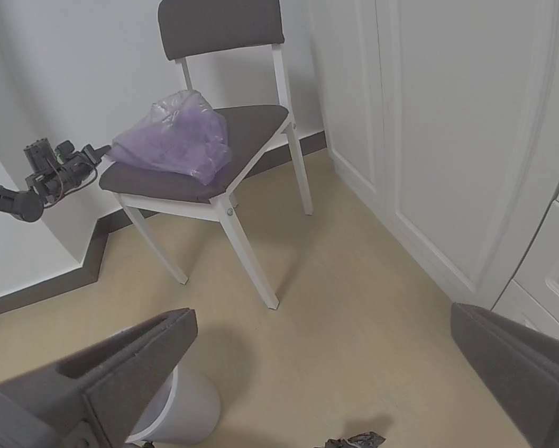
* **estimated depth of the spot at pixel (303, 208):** 1.02 m.
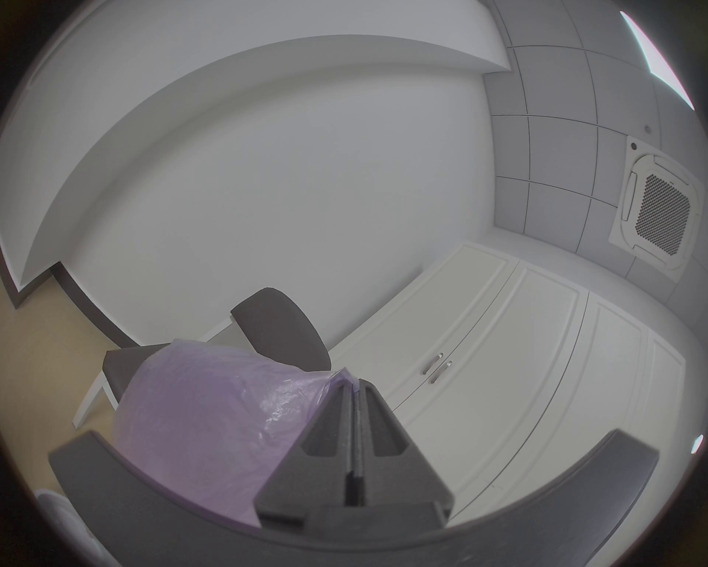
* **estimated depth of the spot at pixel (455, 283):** 0.88 m.
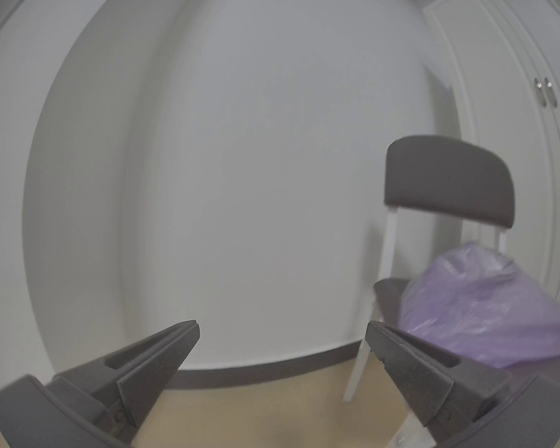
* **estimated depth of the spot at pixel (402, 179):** 0.38 m.
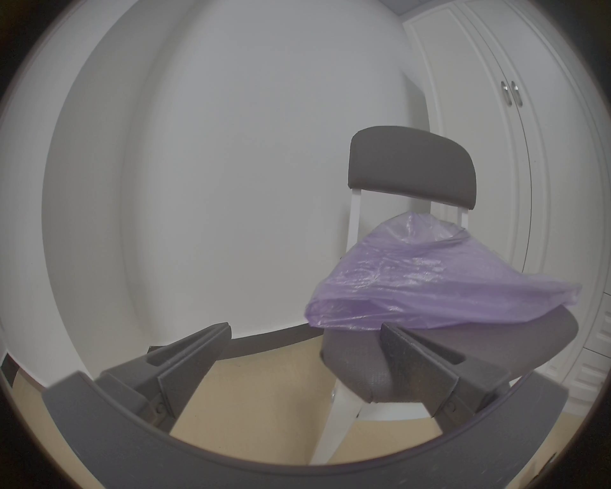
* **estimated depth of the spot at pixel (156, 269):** 0.37 m.
